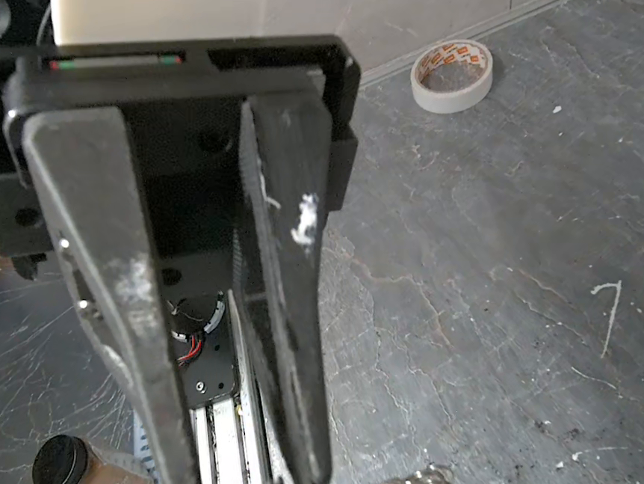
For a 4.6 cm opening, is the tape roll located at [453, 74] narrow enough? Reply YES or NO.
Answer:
NO.
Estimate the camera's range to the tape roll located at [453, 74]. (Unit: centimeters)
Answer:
60.5 cm.
